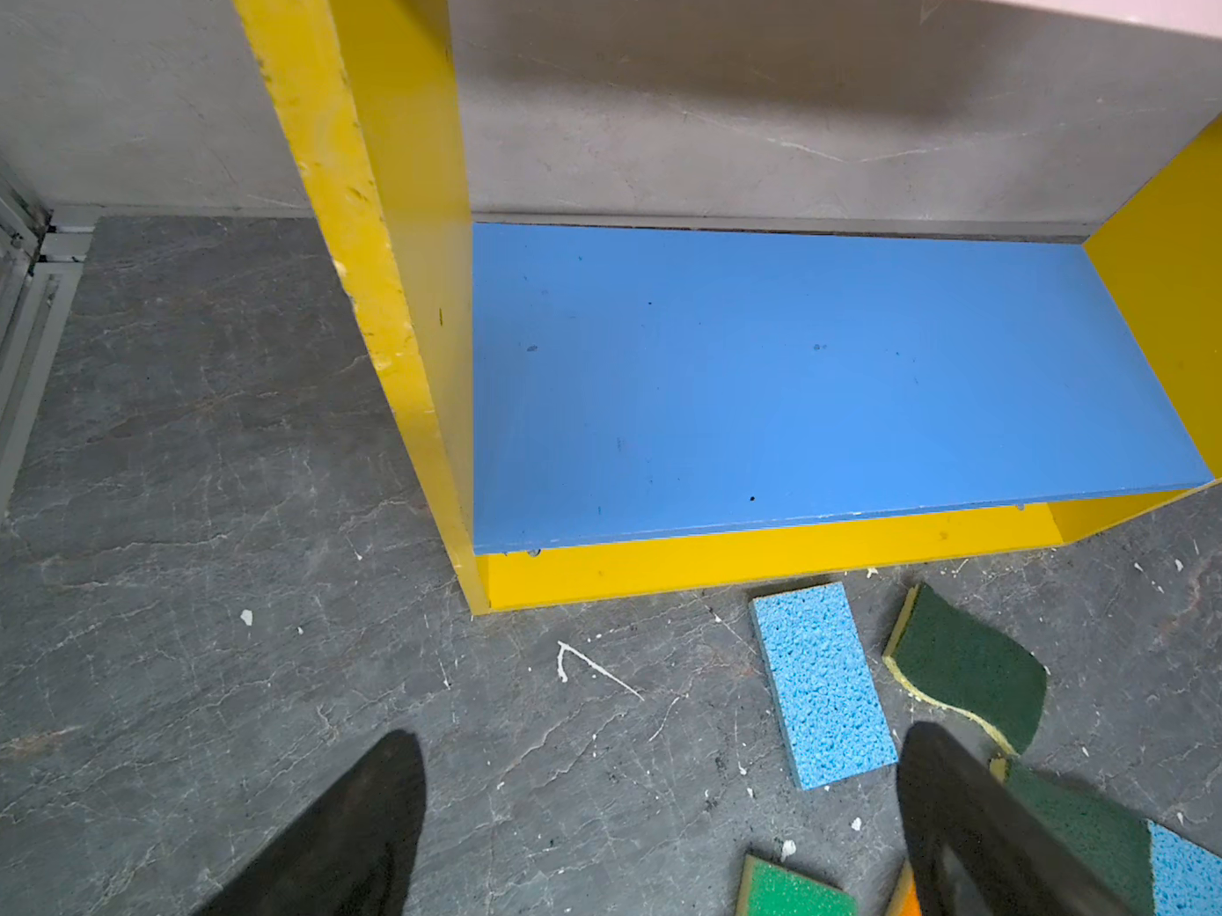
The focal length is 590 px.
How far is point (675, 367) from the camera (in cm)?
36.0
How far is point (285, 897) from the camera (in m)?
0.063
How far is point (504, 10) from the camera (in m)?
0.443
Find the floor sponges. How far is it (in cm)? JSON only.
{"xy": [823, 688], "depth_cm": 42.4}
